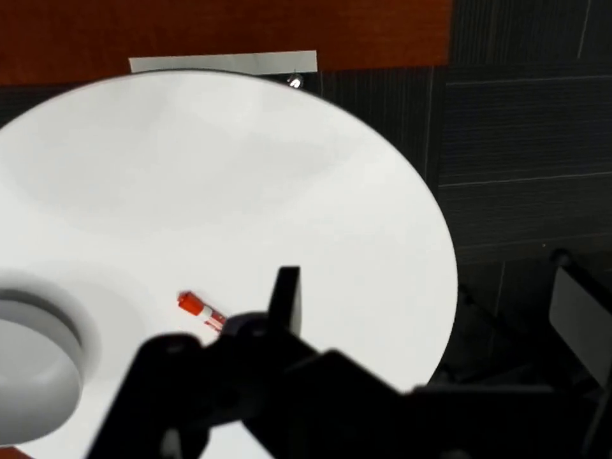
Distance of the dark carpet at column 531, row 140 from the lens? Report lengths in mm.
Approx. 1289 mm.

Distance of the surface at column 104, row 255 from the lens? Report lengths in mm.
Approx. 513 mm.

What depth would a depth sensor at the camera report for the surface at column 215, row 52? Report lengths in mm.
Approx. 1084 mm.

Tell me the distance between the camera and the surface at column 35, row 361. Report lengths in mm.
Approx. 554 mm.

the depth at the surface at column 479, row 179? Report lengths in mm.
Approx. 1326 mm.

